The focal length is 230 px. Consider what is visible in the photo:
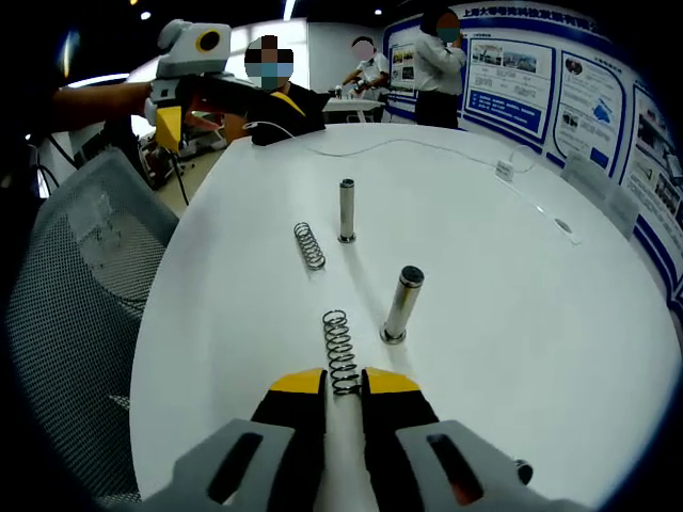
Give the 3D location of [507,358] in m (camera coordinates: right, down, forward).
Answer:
(0.114, 0.067, 0.118)

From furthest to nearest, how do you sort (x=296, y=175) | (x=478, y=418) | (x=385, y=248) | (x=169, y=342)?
1. (x=296, y=175)
2. (x=385, y=248)
3. (x=169, y=342)
4. (x=478, y=418)

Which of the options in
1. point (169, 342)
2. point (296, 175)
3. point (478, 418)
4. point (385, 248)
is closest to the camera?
point (478, 418)

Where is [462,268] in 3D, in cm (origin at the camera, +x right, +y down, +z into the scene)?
(10.5, 0.4, 18.3)

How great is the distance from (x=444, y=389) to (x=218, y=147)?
4.523 metres

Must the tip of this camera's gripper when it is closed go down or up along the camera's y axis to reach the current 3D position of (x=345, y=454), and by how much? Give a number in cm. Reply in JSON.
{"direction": "down", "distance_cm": 3.8}

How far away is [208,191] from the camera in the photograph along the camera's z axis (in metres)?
0.308

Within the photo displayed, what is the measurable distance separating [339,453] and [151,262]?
0.289 meters

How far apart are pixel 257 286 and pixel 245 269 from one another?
2.5cm

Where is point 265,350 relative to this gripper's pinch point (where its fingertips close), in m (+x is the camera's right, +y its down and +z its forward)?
(-0.055, -0.006, 0.005)

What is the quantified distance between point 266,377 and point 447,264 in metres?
0.169

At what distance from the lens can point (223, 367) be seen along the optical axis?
0.119 metres

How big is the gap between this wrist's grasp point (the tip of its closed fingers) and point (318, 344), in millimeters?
26

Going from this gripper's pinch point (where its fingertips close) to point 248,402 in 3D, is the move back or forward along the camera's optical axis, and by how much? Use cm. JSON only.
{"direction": "back", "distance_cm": 2.1}

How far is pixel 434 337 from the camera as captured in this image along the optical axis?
13.7 centimetres

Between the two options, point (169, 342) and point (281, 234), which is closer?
point (169, 342)

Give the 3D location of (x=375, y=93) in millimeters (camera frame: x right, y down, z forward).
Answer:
(342, -1966, 2031)

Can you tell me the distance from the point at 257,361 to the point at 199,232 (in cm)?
18.4

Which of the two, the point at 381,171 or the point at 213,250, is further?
the point at 381,171

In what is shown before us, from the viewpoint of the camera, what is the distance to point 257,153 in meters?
0.441

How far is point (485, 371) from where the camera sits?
11.5 cm

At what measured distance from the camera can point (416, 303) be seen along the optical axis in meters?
0.157

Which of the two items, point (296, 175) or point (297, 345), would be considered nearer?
point (297, 345)

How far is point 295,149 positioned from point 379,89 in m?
2.399

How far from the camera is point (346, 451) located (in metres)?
0.087

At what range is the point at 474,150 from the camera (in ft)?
1.682

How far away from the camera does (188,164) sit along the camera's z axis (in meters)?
2.806
